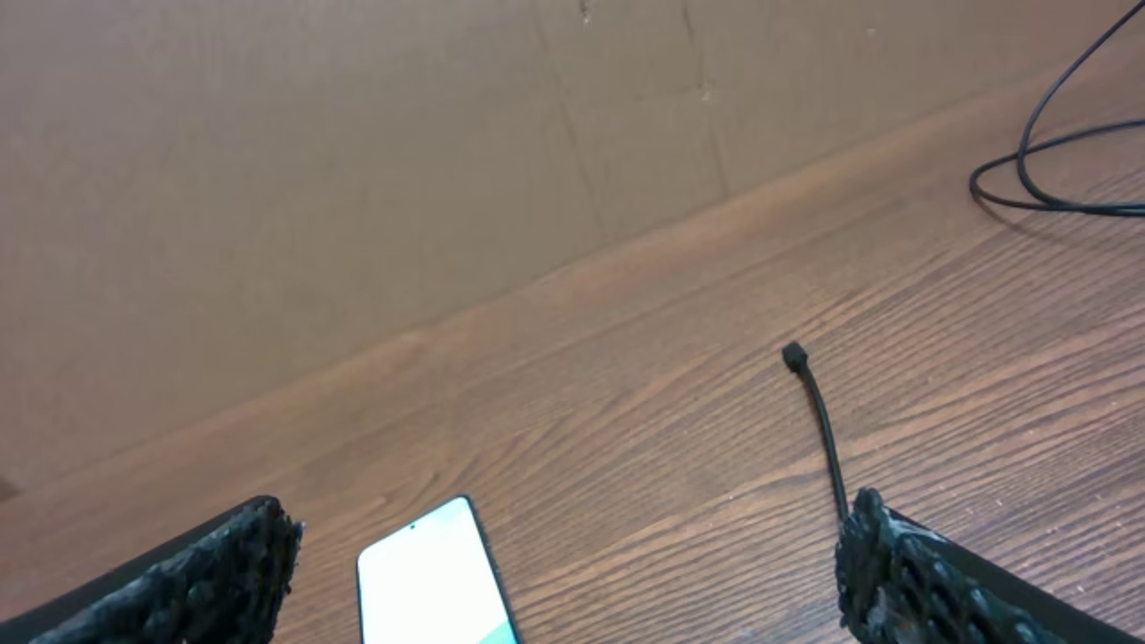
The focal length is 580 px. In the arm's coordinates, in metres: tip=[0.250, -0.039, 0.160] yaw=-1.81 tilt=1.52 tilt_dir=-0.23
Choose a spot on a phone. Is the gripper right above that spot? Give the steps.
Phone: pixel (432, 596)
Going straight down, the gripper lands: below the image
Offset right in the image ≈ -0.128 m
Offset up in the image ≈ 0.127 m
Image right, in the arm's axes = (cos(yaw), sin(yaw)) = (cos(-1.81), sin(-1.81)) = (-0.237, -0.972)
Image up, in the arm's axes = (-sin(yaw), cos(yaw)) = (0.972, -0.237)
Move = offset right × image right + offset up × image up = -0.128 × (-0.237, -0.972) + 0.127 × (0.972, -0.237) = (0.154, 0.094) m
Target = tip + move = (0.250, -0.039) + (0.154, 0.094) = (0.404, 0.055) m
Distance to move = √(0.154² + 0.094²) = 0.180 m
Lined up (within 0.02 m)? 0.180 ≥ 0.02, so no
